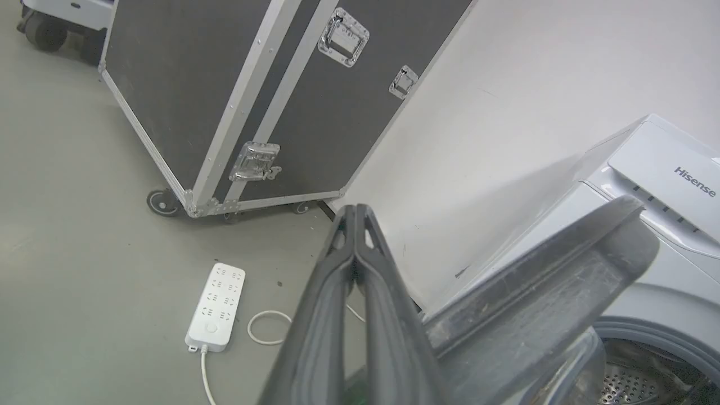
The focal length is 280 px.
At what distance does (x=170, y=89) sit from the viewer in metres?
0.79

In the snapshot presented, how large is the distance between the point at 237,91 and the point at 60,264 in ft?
1.84

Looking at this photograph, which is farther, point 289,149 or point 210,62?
point 289,149

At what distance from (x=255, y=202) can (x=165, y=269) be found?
0.30 metres

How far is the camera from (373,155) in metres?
1.28

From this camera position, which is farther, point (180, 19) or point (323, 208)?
point (323, 208)

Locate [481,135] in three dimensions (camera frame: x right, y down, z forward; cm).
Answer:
(46.0, -23.2, 102.9)

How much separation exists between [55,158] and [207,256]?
0.56 metres

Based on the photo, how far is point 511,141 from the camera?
0.97 m

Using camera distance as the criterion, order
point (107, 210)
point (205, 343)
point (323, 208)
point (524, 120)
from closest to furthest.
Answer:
point (205, 343)
point (107, 210)
point (524, 120)
point (323, 208)

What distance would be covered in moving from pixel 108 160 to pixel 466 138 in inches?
50.57

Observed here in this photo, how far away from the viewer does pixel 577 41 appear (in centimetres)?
86.6

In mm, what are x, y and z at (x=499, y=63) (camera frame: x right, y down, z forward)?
(519, -495, 995)

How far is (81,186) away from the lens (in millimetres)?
769

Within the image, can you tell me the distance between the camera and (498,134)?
99.7cm

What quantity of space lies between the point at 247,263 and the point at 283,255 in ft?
0.49

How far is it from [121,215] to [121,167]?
24.1 centimetres

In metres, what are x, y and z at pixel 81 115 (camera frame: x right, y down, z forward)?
(-1.069, -0.318, 1.002)

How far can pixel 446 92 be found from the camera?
1.10 m

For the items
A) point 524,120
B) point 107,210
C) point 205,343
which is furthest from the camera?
point 524,120

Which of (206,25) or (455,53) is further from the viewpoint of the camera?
(455,53)

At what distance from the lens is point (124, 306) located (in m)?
0.60

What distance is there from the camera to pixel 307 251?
43.57 inches
